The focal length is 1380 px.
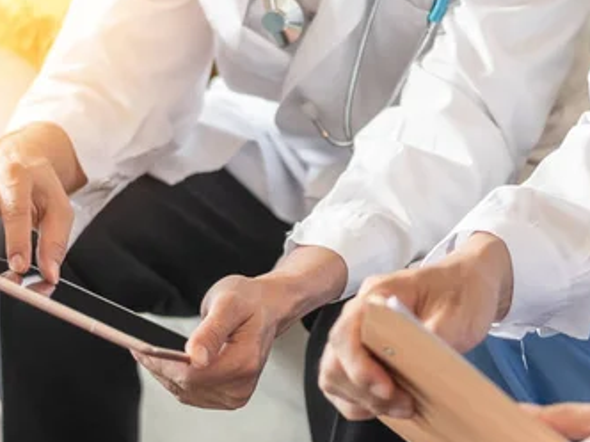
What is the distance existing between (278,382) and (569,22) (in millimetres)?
453

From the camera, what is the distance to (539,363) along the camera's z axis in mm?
1003

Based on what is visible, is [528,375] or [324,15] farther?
[324,15]

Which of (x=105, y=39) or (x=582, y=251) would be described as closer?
(x=582, y=251)

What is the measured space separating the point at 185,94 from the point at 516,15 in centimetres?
38

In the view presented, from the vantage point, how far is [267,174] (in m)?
1.40

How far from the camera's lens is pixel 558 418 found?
734 millimetres

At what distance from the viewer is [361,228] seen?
1128 millimetres

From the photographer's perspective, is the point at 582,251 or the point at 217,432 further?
the point at 217,432

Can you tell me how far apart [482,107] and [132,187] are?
1.24 ft

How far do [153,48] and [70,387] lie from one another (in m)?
0.34

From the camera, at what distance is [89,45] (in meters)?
1.35

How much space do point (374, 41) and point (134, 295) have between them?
335 millimetres

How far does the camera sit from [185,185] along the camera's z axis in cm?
140

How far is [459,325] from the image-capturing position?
2.96 feet

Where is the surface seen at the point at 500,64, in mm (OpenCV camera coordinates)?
(180, -138, 1209)

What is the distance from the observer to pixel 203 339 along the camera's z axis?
39.7 inches

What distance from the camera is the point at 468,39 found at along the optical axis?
4.01ft

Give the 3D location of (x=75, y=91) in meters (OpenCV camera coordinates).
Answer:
(-0.21, -0.12, 1.32)

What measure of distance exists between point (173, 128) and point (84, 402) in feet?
0.95

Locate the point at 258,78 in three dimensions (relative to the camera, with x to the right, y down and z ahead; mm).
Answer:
(-36, -142, 1390)
